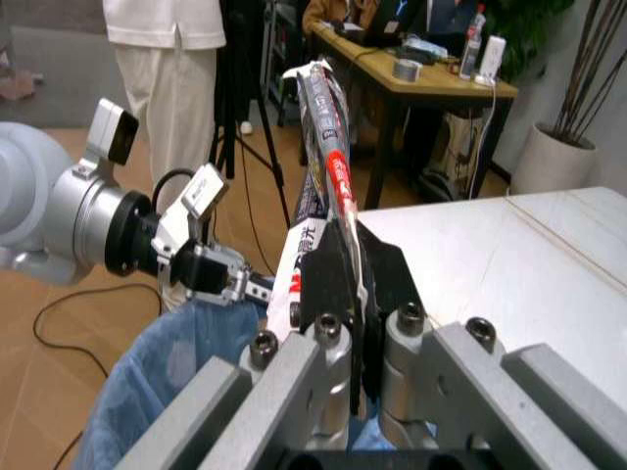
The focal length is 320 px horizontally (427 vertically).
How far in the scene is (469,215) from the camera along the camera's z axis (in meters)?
0.61

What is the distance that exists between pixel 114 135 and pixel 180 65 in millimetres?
597

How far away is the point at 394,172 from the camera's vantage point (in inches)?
97.92

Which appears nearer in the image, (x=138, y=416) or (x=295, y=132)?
(x=138, y=416)

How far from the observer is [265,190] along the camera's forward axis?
6.836 feet

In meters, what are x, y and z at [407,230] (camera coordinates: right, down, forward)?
(0.167, -0.010, 0.550)

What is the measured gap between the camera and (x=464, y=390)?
67mm

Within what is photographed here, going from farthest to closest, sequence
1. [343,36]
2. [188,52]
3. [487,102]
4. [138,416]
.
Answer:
[343,36] > [487,102] > [188,52] > [138,416]

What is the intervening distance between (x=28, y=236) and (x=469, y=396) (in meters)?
0.38

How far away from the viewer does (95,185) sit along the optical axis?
309mm

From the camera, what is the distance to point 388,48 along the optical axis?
1.80m

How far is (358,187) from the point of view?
2.28 meters

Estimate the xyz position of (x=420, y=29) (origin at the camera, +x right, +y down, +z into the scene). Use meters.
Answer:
(0.685, -0.971, 1.958)

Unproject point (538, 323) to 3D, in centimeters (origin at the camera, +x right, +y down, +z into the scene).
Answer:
(31.9, 8.9, 44.1)

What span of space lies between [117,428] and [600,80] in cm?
283.3

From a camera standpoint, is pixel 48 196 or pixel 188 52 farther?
pixel 188 52

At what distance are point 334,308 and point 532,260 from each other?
1.922 feet

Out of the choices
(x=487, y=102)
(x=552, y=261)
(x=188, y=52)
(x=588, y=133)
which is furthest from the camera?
(x=588, y=133)

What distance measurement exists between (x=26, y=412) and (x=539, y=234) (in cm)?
140.6

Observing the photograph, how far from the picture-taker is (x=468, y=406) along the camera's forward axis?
2.61 inches

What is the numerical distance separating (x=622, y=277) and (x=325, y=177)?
684mm

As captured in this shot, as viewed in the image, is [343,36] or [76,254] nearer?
[76,254]

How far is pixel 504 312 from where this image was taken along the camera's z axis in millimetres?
445
